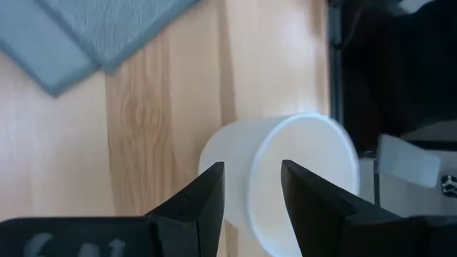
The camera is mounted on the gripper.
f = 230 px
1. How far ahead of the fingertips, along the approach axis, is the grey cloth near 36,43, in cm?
Looks like 5.1 centimeters.
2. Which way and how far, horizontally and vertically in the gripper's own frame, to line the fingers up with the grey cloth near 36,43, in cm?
Shift 12.8 centimeters to the left and 5.8 centimeters up.
